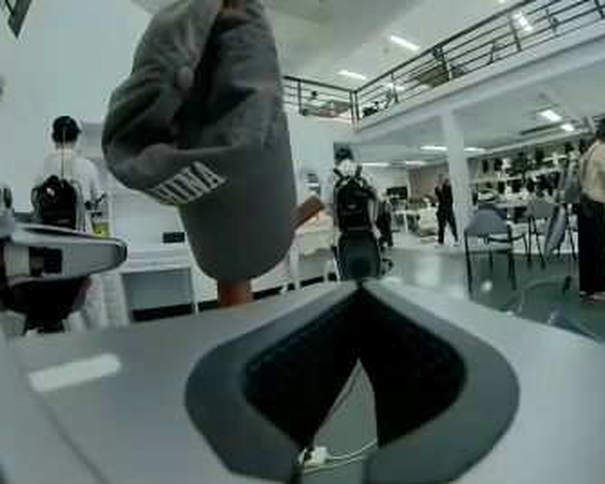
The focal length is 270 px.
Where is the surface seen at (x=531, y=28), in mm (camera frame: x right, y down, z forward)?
(3114, -2753, 2124)

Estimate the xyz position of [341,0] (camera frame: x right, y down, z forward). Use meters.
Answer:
(0.553, -4.509, 3.858)

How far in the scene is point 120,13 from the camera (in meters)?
2.213

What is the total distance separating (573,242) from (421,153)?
9.926 ft

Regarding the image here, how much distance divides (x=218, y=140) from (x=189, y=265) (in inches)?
102.60

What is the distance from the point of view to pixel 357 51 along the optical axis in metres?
5.076

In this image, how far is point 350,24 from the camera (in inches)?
175.08

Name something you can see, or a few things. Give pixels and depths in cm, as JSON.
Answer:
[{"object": "railed mezzanine walkway", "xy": [578, 6], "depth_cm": 145.2}]

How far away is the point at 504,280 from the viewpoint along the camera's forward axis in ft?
8.151

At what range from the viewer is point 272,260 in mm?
266

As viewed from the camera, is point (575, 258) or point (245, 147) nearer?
point (245, 147)

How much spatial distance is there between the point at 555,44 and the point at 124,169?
404.6 centimetres

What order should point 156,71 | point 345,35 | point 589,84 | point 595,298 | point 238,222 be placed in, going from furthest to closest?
1. point 345,35
2. point 589,84
3. point 595,298
4. point 238,222
5. point 156,71

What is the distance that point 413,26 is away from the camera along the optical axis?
156.96 inches

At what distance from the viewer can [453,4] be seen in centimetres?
315.9

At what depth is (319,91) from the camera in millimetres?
5241

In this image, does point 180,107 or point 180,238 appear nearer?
point 180,107

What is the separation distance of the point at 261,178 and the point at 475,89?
4.156 metres
